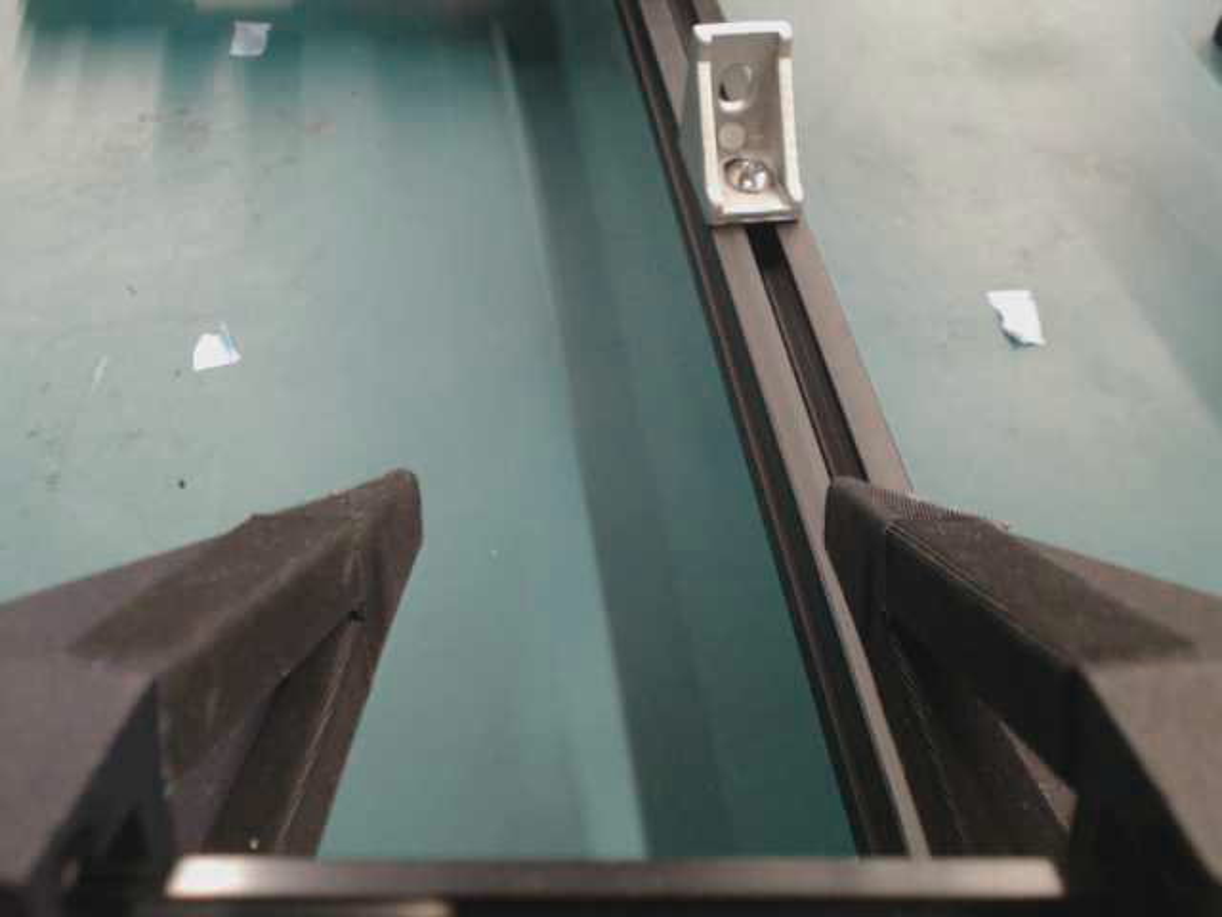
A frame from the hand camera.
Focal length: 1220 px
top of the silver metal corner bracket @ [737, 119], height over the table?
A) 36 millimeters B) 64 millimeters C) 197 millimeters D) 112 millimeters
B)
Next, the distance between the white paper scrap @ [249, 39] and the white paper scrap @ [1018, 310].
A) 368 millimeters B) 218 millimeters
B)
